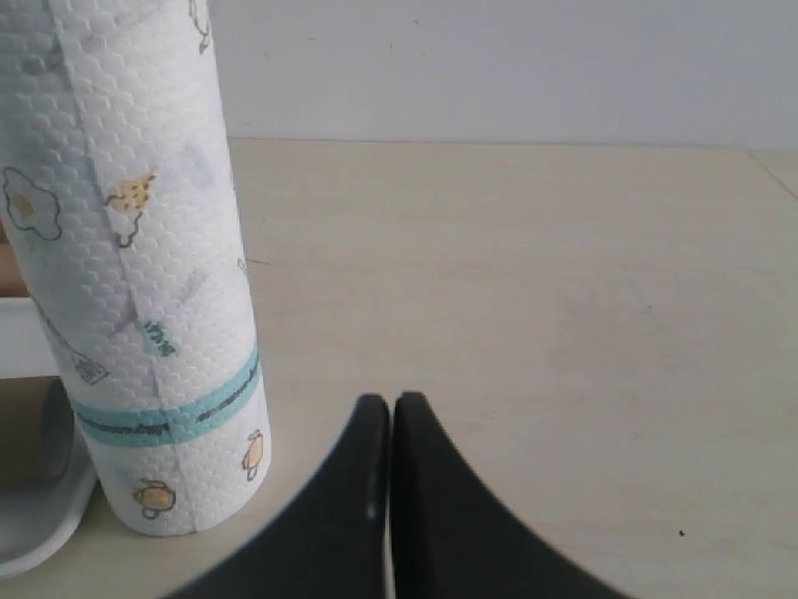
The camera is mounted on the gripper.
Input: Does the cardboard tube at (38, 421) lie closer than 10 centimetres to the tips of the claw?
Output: nope
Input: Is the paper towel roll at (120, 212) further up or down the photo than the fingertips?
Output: up
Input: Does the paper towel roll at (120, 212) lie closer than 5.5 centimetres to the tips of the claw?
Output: nope
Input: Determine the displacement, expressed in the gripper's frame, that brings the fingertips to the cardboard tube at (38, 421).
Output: left 16.6 centimetres, down 9.4 centimetres and forward 14.9 centimetres
